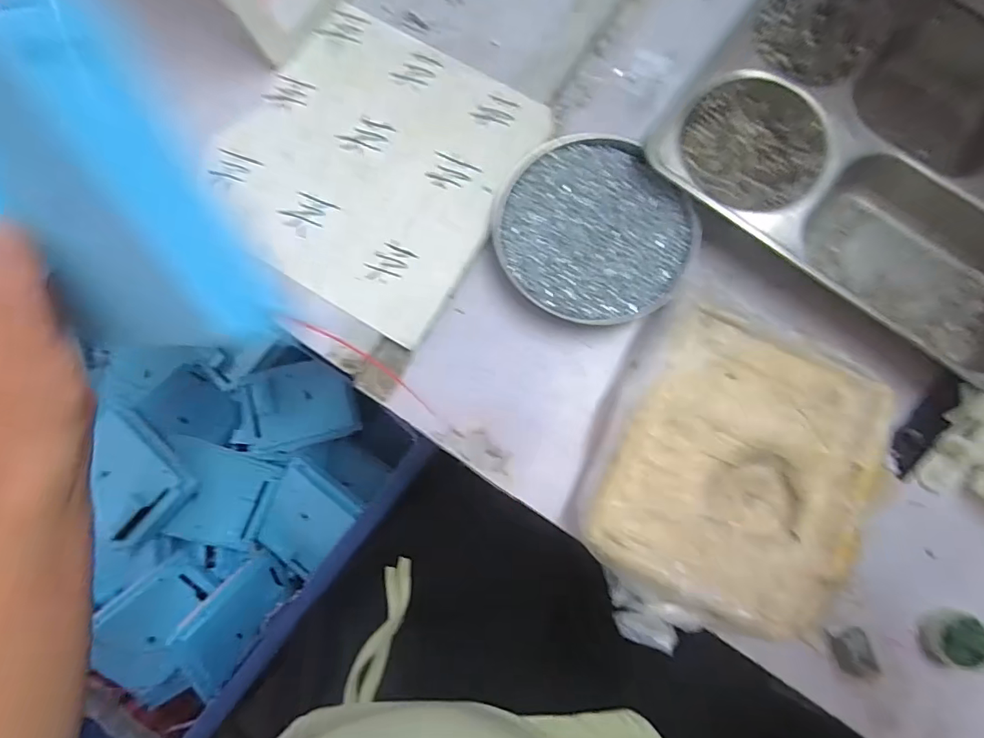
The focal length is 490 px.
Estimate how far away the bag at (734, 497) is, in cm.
31.1
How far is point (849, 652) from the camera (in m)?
0.309
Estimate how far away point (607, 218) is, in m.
0.336
